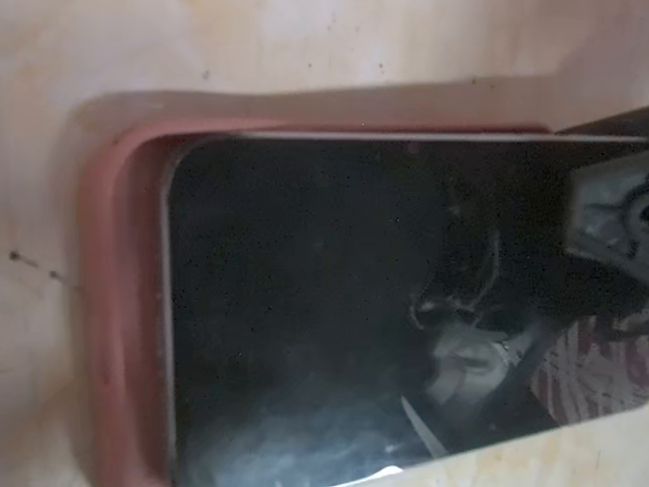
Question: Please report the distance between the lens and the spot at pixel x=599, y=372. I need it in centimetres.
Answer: 18.9

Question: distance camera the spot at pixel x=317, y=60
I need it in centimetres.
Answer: 14.5

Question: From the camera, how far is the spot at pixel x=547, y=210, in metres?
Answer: 0.170

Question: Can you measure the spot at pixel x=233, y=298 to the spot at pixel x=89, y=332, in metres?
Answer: 0.027

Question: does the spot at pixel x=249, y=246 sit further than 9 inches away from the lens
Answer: No

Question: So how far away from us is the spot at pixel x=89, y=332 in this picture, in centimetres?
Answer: 11.3

